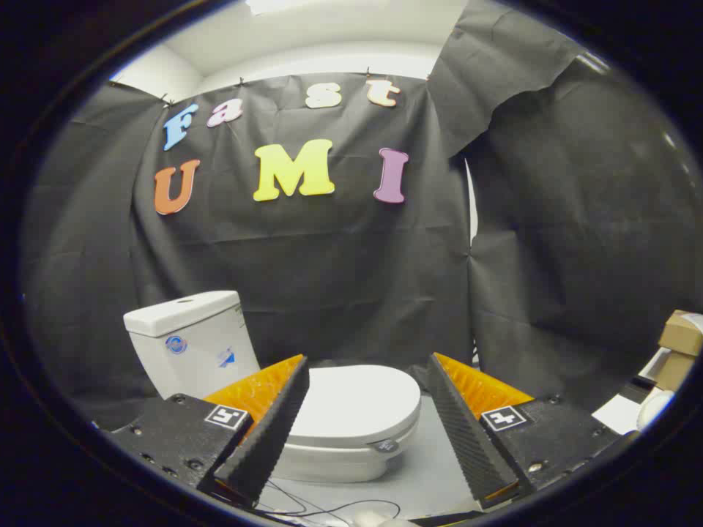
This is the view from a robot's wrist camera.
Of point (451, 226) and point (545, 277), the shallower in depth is point (545, 277).
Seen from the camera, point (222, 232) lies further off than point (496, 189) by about 331 mm.
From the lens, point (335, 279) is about 1176 mm away.
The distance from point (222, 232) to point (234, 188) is 263 mm.
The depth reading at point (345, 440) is 356 mm.
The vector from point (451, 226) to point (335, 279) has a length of 644 mm.
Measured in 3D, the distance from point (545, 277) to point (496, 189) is 429 mm.
